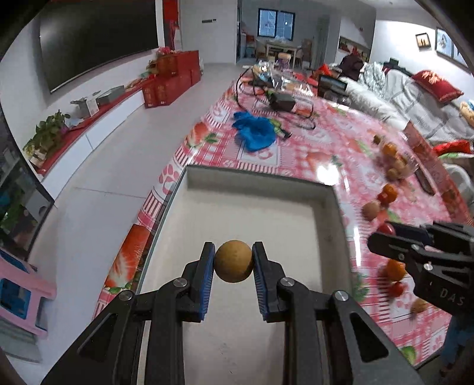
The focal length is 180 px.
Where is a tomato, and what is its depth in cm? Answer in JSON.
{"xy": [386, 229], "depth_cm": 12.6}
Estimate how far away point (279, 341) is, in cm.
13.6
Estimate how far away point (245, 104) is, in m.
0.47
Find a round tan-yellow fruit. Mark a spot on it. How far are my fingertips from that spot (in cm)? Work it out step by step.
Where the fingertips would meet: pixel (232, 249), depth: about 13.1 cm
Round tan-yellow fruit: pixel (233, 261), depth: about 10.4 cm
Ahead = object depth - fingertip depth = 10.4 - 13.1 = -2.7 cm
Right of the fingertips: about 0.1 cm
Down from the fingertips: about 0.0 cm
Distance = sqrt(ahead^2 + right^2 + down^2) = sqrt((-2.7)^2 + 0.1^2 + 0.0^2) = 2.7 cm
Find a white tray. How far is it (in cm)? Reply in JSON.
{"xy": [261, 180], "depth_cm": 24.1}
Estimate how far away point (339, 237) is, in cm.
19.7
